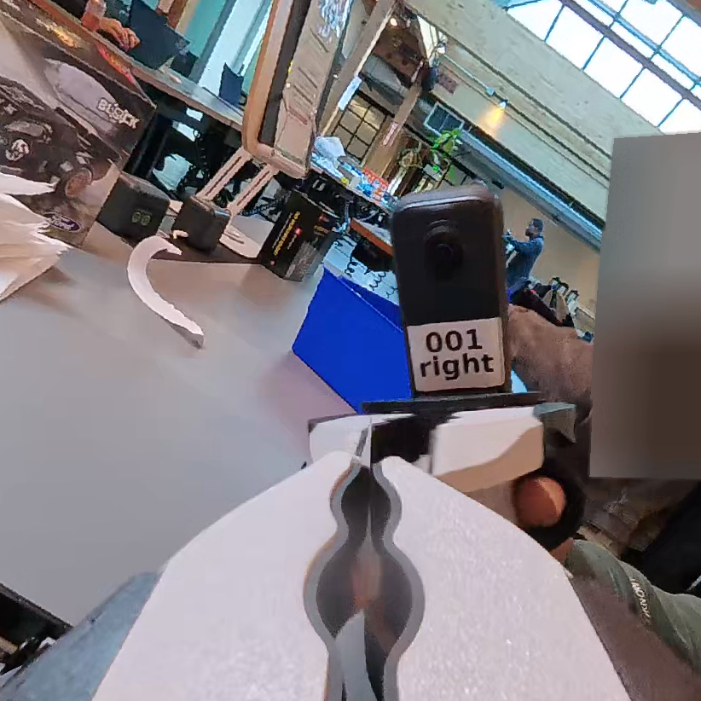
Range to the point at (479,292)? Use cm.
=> 29.1 cm.
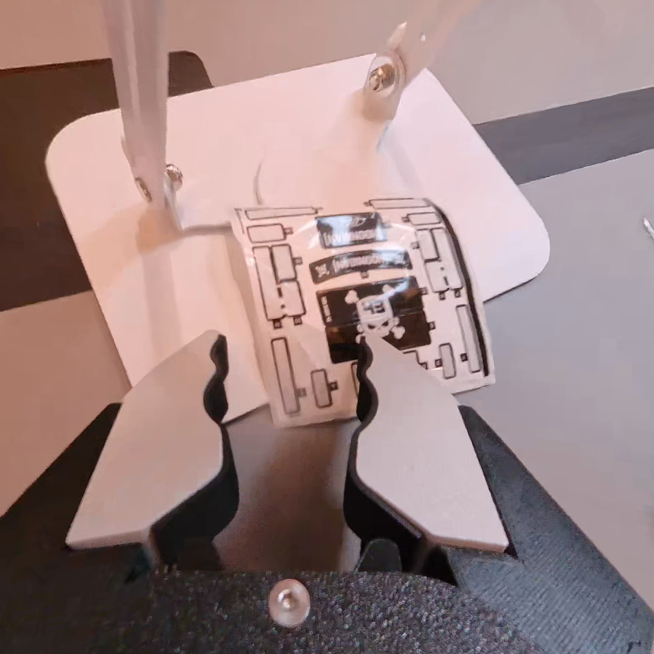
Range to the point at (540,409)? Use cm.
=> 17.2 cm.
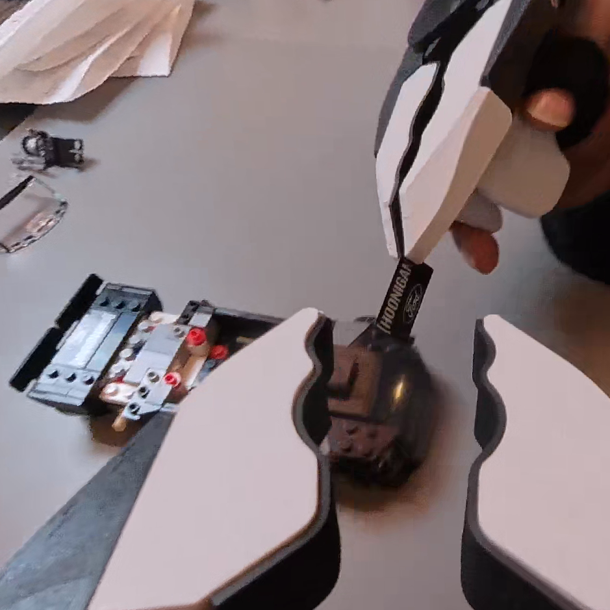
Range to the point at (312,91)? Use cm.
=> 42.7 cm.
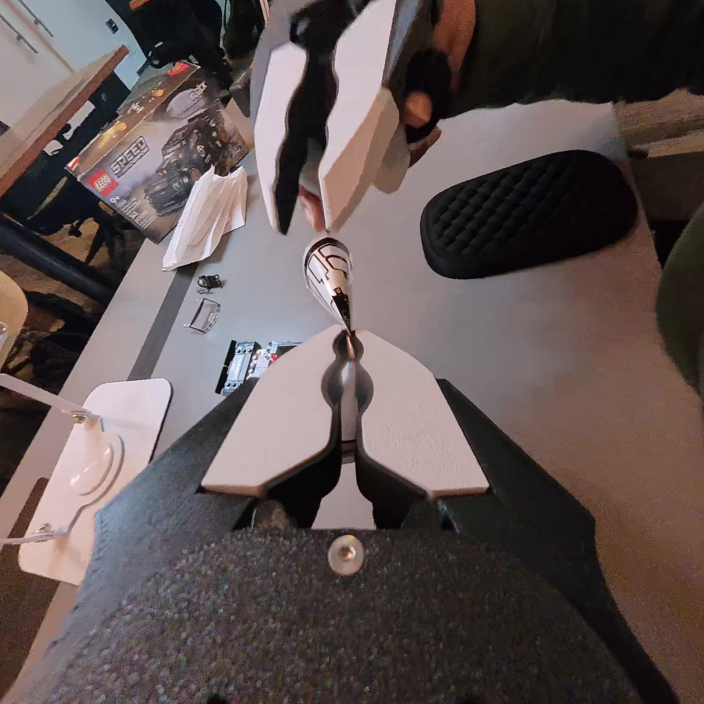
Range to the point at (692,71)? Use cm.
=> 20.4 cm.
